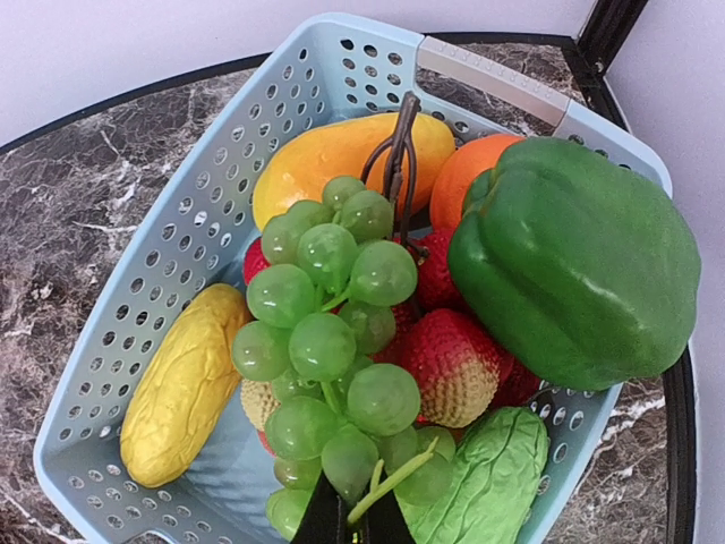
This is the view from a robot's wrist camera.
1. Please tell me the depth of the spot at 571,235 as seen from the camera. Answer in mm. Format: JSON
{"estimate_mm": 93}
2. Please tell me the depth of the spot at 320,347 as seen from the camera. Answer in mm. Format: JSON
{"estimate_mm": 94}
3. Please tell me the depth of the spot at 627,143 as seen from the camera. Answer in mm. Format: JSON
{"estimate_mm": 147}
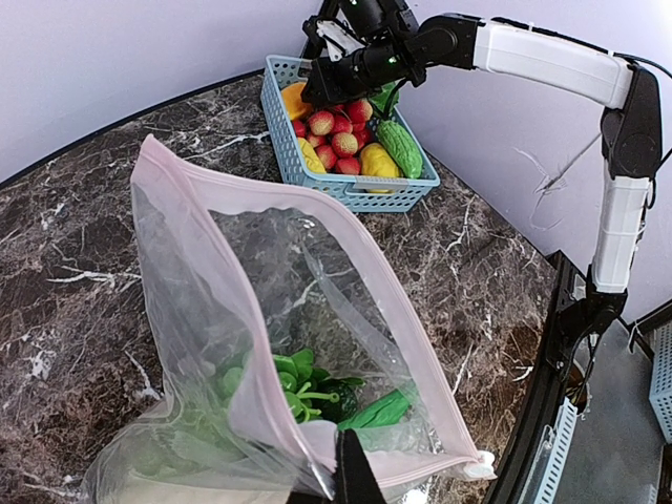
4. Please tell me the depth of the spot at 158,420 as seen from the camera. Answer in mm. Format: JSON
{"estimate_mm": 264}
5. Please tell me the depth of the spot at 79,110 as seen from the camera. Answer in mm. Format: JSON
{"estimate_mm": 402}
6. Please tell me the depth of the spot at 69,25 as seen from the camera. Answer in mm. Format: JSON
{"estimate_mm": 299}
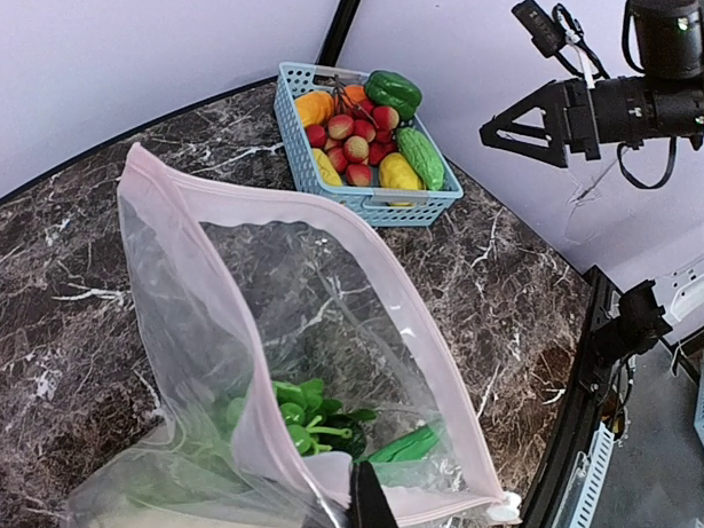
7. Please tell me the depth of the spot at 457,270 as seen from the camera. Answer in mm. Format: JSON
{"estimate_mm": 543}
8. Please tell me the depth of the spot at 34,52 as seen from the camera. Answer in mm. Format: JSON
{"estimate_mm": 295}
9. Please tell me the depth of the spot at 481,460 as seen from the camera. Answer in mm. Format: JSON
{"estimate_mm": 146}
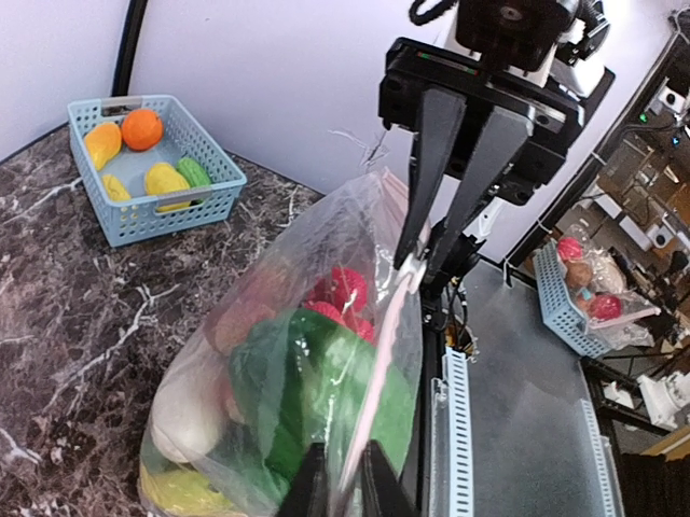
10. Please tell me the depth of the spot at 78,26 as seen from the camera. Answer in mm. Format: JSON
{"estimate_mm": 464}
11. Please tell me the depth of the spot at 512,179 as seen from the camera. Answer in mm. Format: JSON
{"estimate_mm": 178}
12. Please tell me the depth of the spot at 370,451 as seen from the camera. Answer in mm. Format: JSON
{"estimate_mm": 82}
